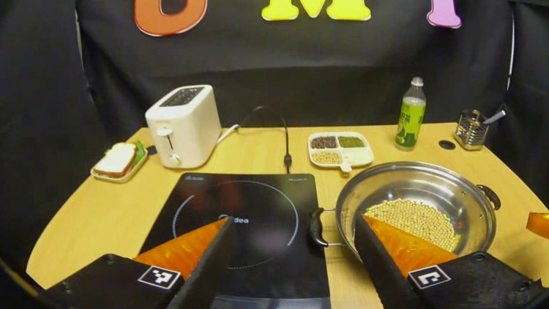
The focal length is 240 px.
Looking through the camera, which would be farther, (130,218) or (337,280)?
(130,218)

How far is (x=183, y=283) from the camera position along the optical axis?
0.078 meters

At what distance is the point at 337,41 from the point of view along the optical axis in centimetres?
60.7

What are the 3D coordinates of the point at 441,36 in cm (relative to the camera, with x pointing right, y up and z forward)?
(56.5, 44.2, 54.9)

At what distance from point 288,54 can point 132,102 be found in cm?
59.5

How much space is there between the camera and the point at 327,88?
27.44 inches

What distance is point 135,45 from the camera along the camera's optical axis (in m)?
0.611

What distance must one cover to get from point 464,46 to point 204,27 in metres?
0.913

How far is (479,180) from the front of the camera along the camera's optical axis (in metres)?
0.379

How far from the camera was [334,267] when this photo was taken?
0.908ft

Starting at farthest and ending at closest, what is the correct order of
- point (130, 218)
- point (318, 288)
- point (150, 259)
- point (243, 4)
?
point (243, 4), point (130, 218), point (318, 288), point (150, 259)

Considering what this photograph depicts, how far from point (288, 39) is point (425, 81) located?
19.60 inches

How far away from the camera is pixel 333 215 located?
0.376 metres

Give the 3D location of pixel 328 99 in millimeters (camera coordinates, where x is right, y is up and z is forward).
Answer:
(173, 198, 720)

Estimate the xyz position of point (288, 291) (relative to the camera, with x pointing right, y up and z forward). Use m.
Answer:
(0.010, -0.189, 0.237)

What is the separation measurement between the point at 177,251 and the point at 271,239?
22.4 cm

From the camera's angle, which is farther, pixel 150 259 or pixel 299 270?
pixel 299 270

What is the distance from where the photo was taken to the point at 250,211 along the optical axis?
35.9cm

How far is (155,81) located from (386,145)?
75.5 centimetres

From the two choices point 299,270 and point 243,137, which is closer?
point 299,270

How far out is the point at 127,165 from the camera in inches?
19.27

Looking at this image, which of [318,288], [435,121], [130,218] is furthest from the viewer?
[435,121]

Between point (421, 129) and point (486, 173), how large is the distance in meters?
0.265
